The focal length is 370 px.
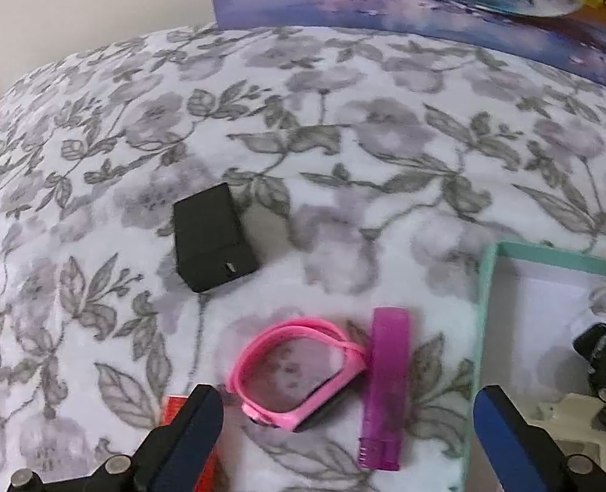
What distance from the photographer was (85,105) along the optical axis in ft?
1.180

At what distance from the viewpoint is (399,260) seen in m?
0.201

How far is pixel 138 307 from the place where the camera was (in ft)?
0.693

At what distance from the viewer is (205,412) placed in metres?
0.096

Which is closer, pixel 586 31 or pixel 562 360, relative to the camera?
pixel 562 360

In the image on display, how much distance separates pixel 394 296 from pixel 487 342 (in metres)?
0.056

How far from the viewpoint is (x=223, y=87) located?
1.030ft

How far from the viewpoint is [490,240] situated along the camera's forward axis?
195mm

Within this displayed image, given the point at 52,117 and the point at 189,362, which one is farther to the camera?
the point at 52,117

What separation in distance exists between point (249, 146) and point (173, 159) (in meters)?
0.066

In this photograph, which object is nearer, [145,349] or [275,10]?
[145,349]

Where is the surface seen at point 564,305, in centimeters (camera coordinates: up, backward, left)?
(-3.0, -16.8, -14.7)

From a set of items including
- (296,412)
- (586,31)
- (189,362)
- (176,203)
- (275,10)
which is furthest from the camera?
(275,10)

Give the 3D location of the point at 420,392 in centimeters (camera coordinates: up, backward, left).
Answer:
(-7.1, -16.4, -5.7)

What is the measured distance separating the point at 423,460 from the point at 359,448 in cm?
3.3

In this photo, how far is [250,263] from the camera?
204 mm

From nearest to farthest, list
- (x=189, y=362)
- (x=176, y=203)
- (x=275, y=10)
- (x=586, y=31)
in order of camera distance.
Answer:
(x=189, y=362) → (x=176, y=203) → (x=586, y=31) → (x=275, y=10)

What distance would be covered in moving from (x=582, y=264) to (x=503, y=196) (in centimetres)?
7.1

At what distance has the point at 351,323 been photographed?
0.614 feet

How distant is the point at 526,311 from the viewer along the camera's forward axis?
0.563 ft

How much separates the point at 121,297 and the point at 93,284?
0.099 feet

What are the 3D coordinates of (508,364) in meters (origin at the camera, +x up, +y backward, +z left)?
(-0.059, -0.160, -0.105)

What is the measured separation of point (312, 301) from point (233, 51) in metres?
0.295
